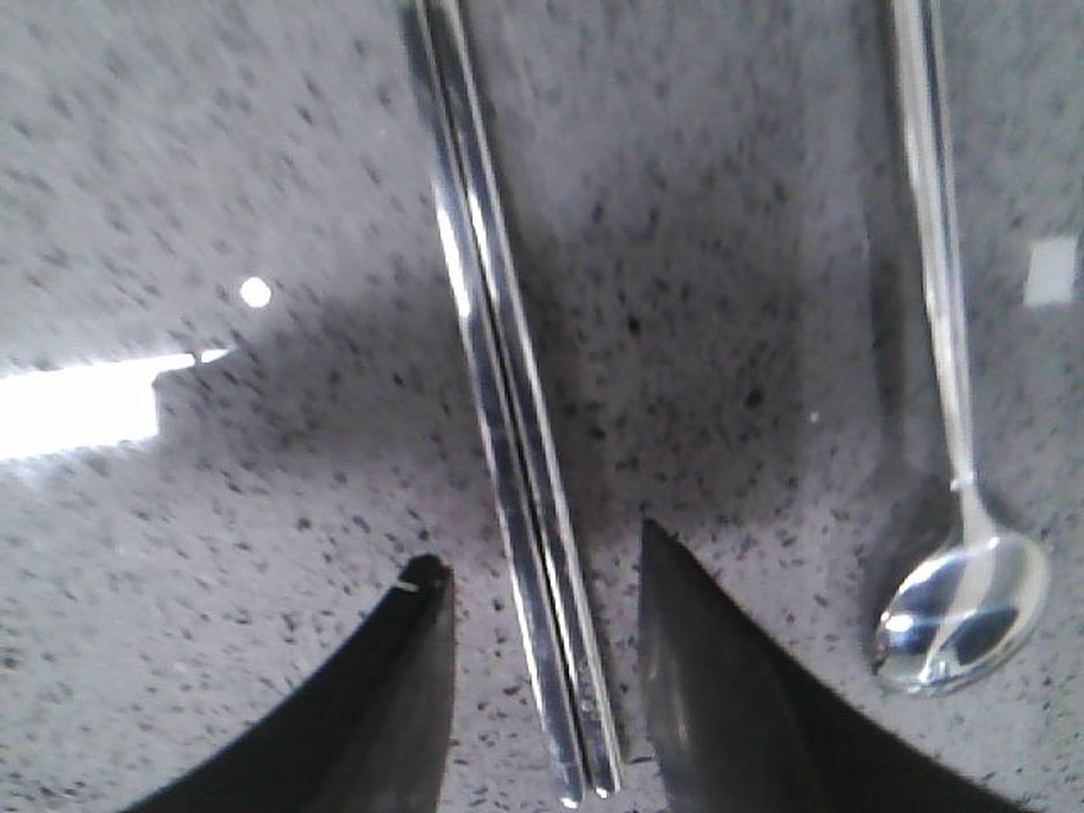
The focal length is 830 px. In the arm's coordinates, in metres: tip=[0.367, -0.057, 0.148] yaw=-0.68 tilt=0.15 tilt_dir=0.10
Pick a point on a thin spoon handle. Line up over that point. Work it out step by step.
Thin spoon handle: at (920, 38)
Where the gripper would land: (533, 513)
Error right in the picture ~ 0.067 m
Error up in the picture ~ 0.079 m
Picture right, in the arm's axes = (cos(yaw), sin(yaw)) = (cos(-0.68), sin(-0.68)) = (0.778, -0.629)
Picture up, in the arm's axes = (-sin(yaw), cos(yaw)) = (0.629, 0.778)
Move = error right * picture right + error up * picture up = 0.067 * (0.778, -0.629) + 0.079 * (0.629, 0.778) = (0.102, 0.019) m
New position = tip + move = (0.367, -0.057) + (0.102, 0.019) = (0.469, -0.038) m
Distance to move = sqrt(0.102**2 + 0.019**2) = 0.104 m
Already lined up (within 0.02 m)? 0.104 >= 0.02, so no
